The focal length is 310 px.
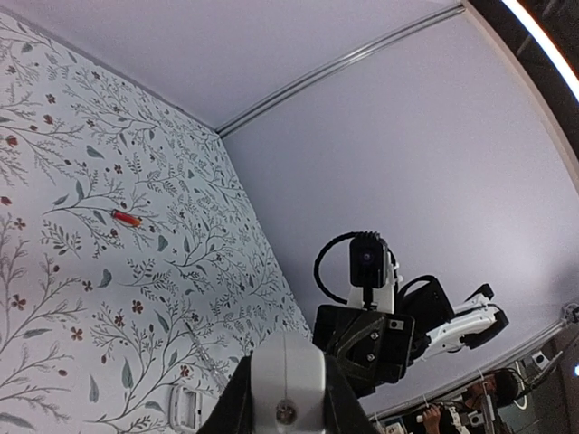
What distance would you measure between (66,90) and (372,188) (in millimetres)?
746

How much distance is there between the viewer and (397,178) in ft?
2.677

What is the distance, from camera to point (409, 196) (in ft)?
2.635

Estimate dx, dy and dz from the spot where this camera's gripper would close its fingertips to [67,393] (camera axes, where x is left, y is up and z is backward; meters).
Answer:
(0.180, -0.097, -0.085)

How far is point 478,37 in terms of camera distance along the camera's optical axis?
768 millimetres

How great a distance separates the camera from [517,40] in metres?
1.751

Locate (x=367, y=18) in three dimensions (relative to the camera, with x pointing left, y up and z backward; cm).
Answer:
(-22.5, 53.9, -72.2)

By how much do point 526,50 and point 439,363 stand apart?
8.169 ft

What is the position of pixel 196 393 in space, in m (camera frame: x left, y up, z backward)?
(0.102, -0.206, -0.300)

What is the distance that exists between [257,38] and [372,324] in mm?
651

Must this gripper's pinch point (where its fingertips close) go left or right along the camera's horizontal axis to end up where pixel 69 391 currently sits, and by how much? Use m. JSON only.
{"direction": "left", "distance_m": 0.180}

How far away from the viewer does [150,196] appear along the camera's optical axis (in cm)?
44.2

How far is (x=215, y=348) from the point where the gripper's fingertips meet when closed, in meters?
0.355

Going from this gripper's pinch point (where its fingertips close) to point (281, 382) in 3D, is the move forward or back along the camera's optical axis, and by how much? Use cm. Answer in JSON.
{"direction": "back", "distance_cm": 2.4}

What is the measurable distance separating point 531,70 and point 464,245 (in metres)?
2.239

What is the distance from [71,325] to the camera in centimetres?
22.0

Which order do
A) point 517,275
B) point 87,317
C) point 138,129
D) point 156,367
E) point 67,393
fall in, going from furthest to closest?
point 517,275, point 138,129, point 156,367, point 87,317, point 67,393

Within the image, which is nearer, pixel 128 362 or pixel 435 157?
pixel 128 362

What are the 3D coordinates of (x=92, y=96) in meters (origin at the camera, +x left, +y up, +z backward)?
(0.304, 0.182, -0.395)

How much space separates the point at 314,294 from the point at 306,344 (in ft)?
2.592

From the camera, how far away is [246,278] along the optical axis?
1.992 feet

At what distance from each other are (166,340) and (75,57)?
18.05 inches

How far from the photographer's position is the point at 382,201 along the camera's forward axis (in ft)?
2.697

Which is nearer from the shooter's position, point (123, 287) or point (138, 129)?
point (123, 287)

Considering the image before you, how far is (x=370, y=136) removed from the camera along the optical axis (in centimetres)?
84.6

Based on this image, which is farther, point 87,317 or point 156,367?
point 156,367

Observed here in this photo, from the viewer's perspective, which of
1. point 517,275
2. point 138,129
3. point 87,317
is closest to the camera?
point 87,317
